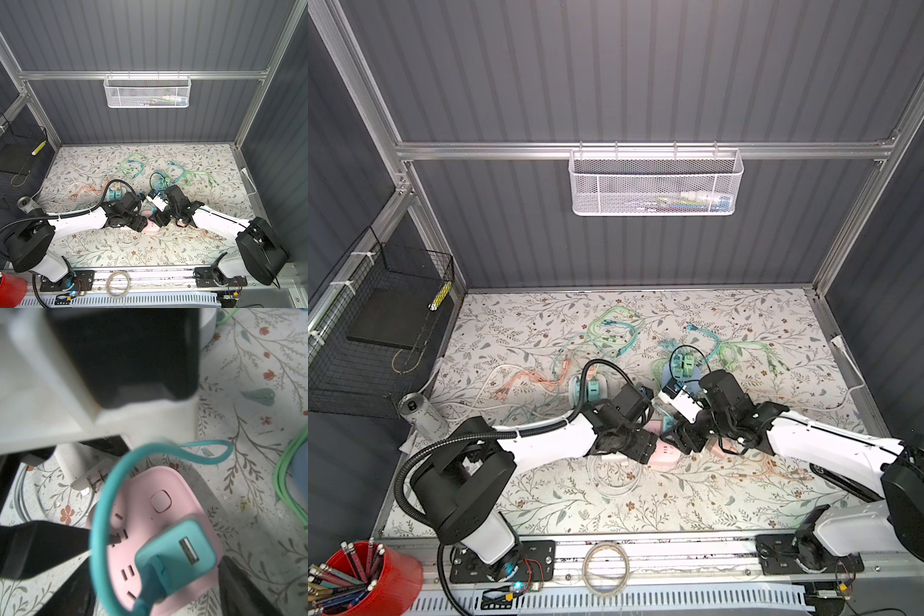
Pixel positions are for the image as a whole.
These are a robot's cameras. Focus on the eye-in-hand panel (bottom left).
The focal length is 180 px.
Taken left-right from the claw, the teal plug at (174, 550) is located 0.9cm right.
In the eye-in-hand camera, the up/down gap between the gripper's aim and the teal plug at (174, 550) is 0.8cm up.
